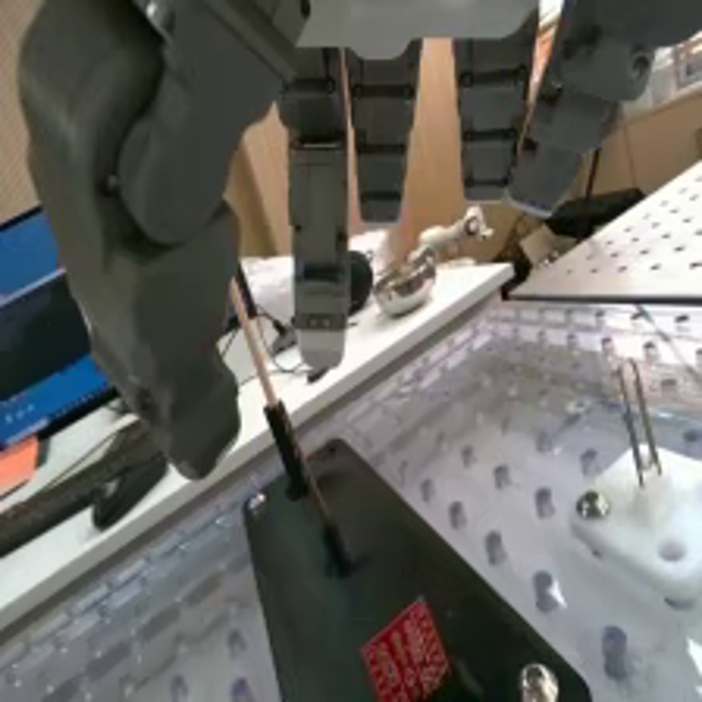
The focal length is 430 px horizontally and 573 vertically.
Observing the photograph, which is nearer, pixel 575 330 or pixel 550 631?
pixel 550 631

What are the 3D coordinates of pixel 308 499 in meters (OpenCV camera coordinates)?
(-0.025, 0.061, 0.231)

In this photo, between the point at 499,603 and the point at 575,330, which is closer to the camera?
the point at 499,603

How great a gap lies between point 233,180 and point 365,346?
7.126ft

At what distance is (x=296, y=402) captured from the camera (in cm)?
63.4

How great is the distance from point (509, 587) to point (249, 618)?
111 millimetres

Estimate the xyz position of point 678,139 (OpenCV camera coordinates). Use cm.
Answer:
(160.9, -78.9, 212.3)

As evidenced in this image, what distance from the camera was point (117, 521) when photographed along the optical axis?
558 mm

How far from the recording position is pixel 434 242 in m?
2.575

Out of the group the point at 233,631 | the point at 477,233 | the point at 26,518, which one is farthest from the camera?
the point at 477,233

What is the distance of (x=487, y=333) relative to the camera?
33.3 centimetres

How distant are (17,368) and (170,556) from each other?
0.801 m

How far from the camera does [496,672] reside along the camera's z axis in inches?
4.33

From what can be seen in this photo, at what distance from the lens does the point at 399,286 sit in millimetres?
749

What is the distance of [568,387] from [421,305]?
1.751 ft

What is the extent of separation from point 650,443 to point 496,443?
0.084m

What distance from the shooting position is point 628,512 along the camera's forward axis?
132 millimetres

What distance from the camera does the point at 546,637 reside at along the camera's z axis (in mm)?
122

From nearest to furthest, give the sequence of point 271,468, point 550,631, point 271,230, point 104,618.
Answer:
point 550,631, point 104,618, point 271,468, point 271,230

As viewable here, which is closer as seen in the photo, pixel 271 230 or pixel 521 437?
pixel 521 437

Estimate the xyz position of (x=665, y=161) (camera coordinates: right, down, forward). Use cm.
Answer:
(160.3, -73.2, 219.9)

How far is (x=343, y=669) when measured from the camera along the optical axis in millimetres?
133
